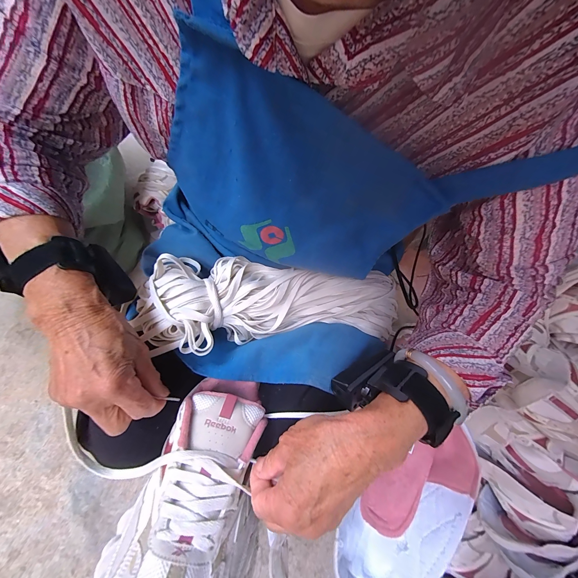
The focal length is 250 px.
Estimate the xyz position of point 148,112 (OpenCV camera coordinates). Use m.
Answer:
(-0.121, -0.151, 0.217)

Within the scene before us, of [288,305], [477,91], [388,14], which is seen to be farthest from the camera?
[288,305]

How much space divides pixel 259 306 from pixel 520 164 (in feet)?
0.844

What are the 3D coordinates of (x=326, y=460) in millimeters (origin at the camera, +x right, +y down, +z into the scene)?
(26, 120, 177)

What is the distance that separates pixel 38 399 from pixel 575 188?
1.022 m

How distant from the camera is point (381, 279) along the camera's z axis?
36.4 cm

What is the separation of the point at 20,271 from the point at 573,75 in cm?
40.2

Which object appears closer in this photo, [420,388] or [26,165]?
[420,388]

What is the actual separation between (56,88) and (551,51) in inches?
13.61

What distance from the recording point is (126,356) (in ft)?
0.732

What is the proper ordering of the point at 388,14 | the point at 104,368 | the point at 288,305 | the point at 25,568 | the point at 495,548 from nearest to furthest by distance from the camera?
the point at 388,14 < the point at 104,368 < the point at 288,305 < the point at 495,548 < the point at 25,568

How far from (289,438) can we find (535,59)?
11.43 inches

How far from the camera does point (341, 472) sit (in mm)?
175

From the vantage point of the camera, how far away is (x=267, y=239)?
0.283 metres

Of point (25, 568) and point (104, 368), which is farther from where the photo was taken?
point (25, 568)

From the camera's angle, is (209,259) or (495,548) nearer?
(209,259)

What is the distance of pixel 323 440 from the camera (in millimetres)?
183

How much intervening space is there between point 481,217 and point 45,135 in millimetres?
400

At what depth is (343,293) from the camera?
329mm

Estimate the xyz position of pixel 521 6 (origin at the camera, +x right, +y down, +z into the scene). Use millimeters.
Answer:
(122, -148, 132)

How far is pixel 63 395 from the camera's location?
20.5cm

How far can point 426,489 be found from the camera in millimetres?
290

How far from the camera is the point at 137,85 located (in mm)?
198
